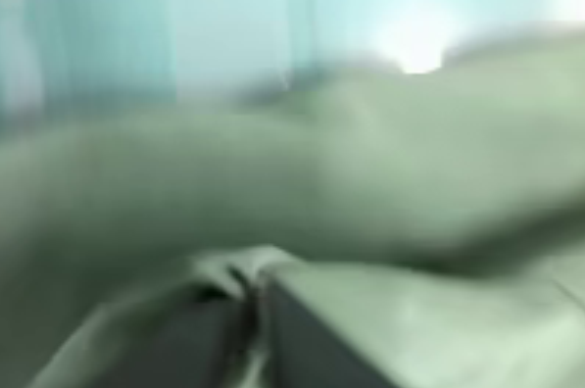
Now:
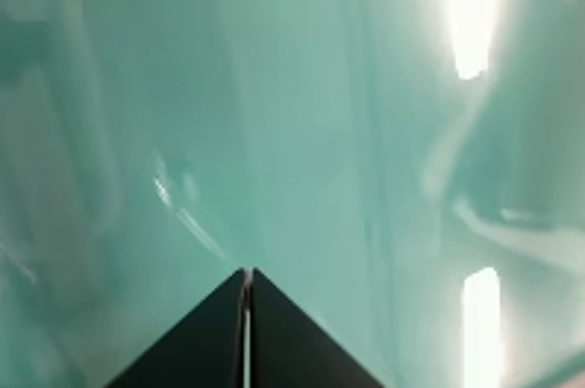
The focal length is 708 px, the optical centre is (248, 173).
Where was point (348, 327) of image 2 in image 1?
out of view
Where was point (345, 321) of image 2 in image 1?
out of view
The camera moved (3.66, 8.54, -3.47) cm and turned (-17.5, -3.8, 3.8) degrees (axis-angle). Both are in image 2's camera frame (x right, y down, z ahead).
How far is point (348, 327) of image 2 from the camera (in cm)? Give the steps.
Match in image 1: out of view, so can't triangulate
Estimated depth ≈ 43.3 cm
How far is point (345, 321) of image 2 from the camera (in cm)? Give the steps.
Match in image 1: out of view, so can't triangulate
Estimated depth ≈ 43.1 cm
